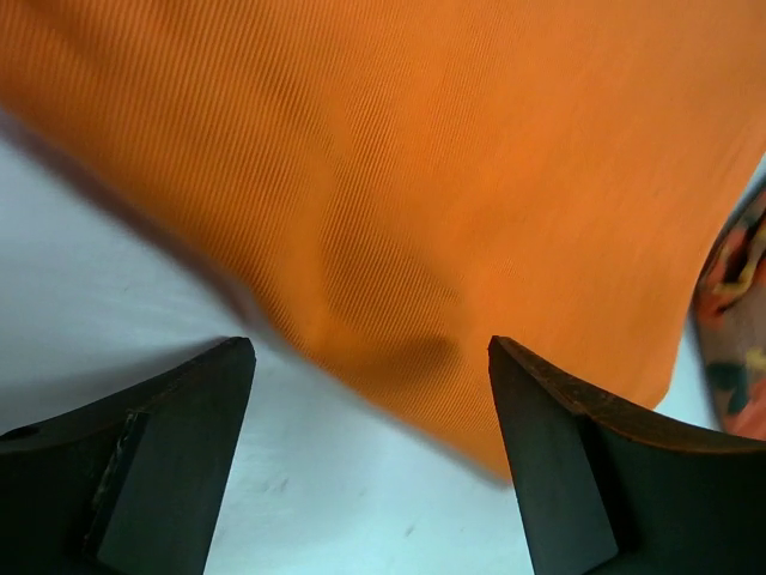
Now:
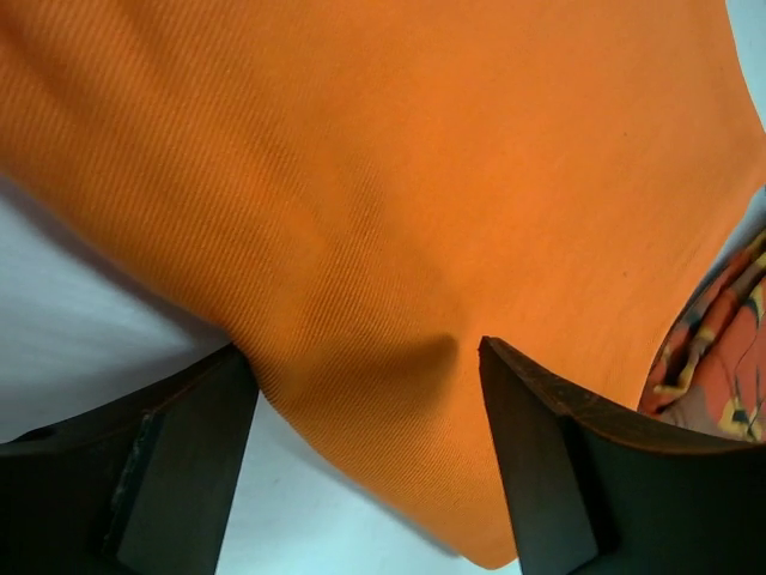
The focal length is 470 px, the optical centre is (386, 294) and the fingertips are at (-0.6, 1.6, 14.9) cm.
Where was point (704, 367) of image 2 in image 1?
[765, 266]
